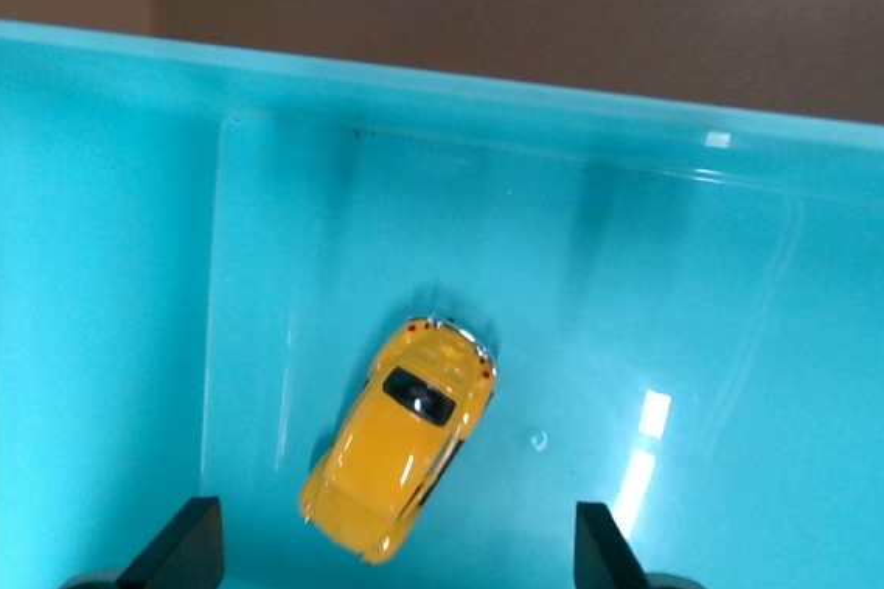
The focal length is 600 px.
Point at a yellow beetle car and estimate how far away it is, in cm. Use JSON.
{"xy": [404, 439], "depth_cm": 21.5}
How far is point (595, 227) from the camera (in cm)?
22.0
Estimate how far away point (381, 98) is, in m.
0.170
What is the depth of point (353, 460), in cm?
22.1
